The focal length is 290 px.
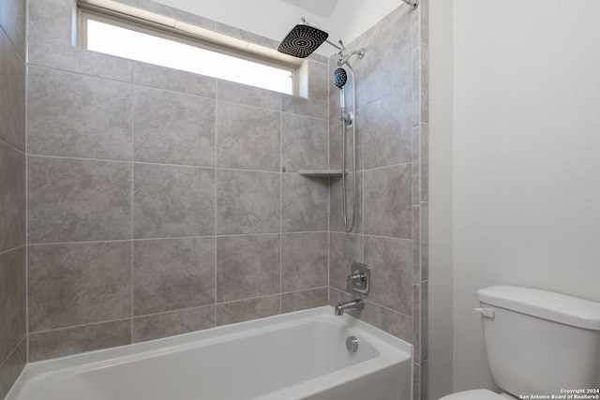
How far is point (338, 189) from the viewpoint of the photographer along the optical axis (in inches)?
72.4

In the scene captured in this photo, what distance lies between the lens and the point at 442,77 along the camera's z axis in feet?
4.60

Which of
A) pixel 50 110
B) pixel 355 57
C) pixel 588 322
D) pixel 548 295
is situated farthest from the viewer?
pixel 355 57

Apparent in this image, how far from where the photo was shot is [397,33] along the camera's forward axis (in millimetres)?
1437

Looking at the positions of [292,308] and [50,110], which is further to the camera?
[292,308]

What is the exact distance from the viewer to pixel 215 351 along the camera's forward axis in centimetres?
150

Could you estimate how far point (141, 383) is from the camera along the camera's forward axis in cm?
133

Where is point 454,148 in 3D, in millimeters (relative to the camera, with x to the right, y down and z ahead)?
(773, -258, 1436)

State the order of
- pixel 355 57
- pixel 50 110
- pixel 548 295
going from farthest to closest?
pixel 355 57, pixel 50 110, pixel 548 295

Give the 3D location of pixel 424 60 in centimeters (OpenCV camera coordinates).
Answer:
(58, -65, 133)

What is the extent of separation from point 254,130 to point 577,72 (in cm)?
142

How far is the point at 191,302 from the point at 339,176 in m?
1.12

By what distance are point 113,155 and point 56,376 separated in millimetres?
969

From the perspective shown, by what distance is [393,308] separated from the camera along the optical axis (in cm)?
145

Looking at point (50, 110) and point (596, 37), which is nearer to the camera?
point (596, 37)

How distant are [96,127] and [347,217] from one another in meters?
1.38

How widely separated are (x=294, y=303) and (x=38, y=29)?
1836 millimetres

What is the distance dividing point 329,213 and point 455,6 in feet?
4.29

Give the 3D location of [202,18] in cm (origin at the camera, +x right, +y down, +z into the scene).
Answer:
(-53, -99, 156)

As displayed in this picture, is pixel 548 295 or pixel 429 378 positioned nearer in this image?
pixel 548 295

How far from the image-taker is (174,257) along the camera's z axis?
1.47m

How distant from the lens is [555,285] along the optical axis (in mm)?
1082

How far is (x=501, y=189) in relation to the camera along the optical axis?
49.5 inches
